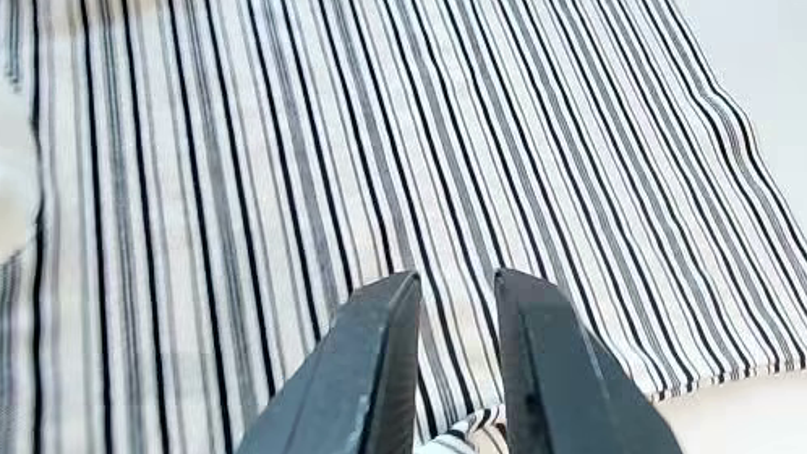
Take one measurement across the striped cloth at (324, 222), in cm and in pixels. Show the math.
Physical span ≈ 37.3 cm
Endpoints: (38, 222), (793, 222)
Apparent span = 793 - 38 = 755 px
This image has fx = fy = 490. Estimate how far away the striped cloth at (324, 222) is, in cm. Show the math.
Distance = focal length * physical span / apparent span = 490 * 37.3 / 755 = 24.2 cm
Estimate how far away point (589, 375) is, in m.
0.07
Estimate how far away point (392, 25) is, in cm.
26.8
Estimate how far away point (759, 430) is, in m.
0.23
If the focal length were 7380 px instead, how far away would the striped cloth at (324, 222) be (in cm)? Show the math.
Distance = focal length * physical span / apparent span = 7380 * 37.3 / 755 = 364.6 cm
